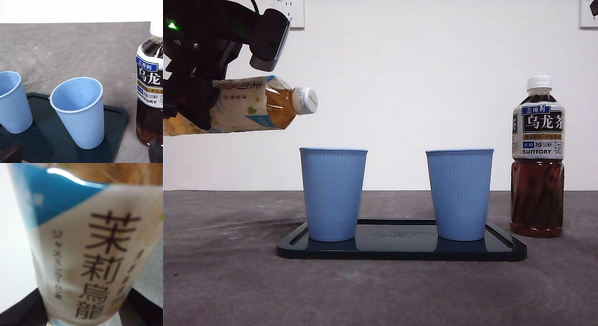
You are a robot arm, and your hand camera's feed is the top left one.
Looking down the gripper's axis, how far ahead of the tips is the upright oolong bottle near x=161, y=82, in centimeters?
12.7 cm
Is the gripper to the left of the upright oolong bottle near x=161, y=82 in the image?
yes
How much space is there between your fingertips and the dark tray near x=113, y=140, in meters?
0.243 m
